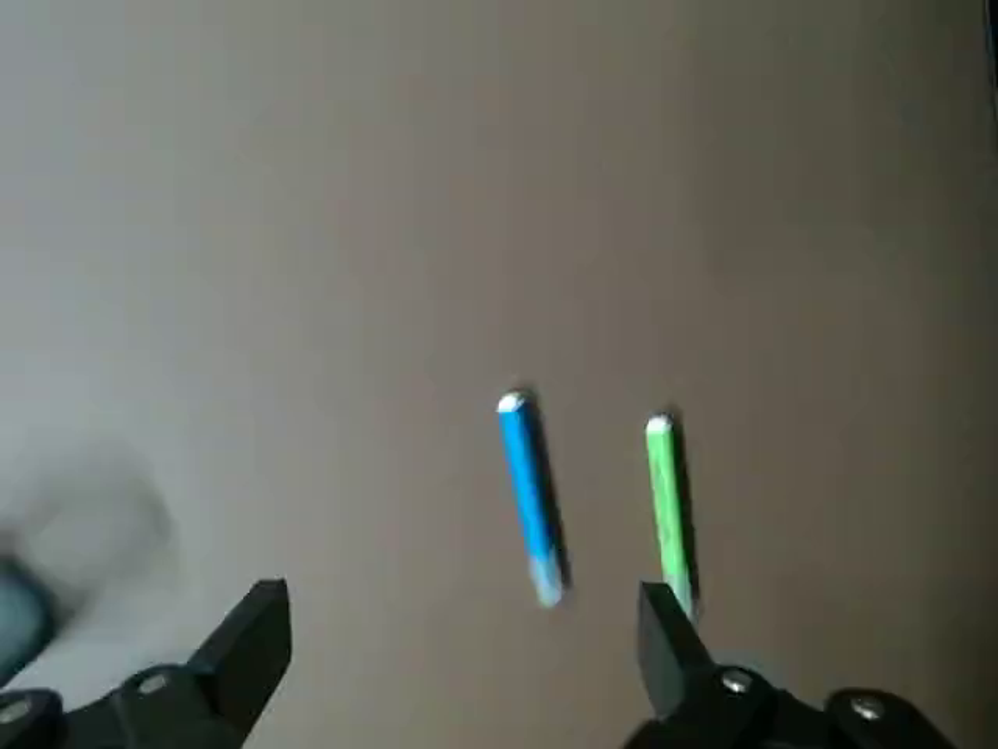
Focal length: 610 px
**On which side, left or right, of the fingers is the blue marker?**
right

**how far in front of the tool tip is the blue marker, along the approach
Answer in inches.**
Approx. 8.2 inches.

